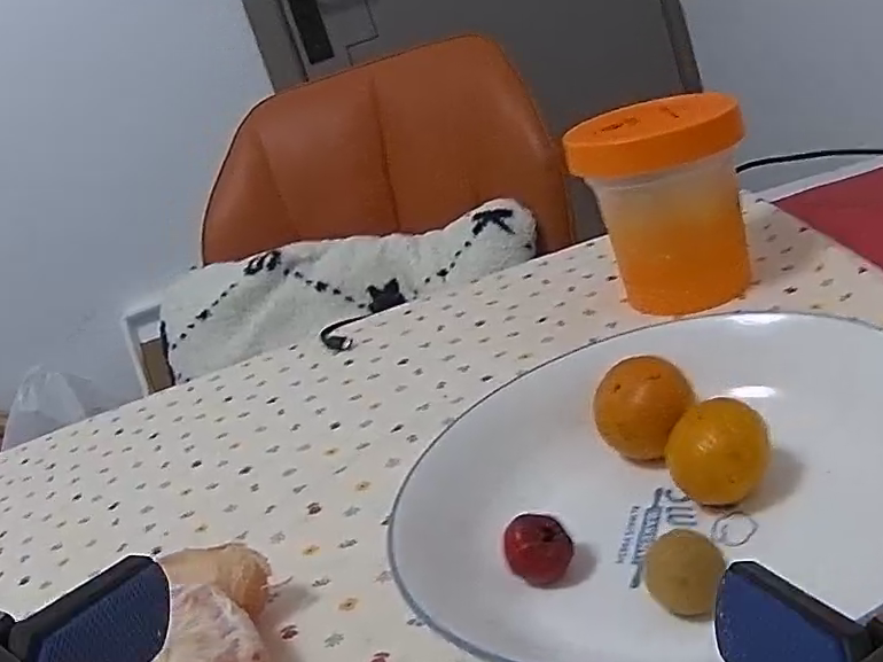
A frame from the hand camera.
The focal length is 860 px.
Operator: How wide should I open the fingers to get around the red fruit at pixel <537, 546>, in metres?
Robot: 0.024 m
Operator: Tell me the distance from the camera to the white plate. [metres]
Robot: 0.263 m
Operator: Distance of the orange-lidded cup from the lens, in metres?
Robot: 0.420 m
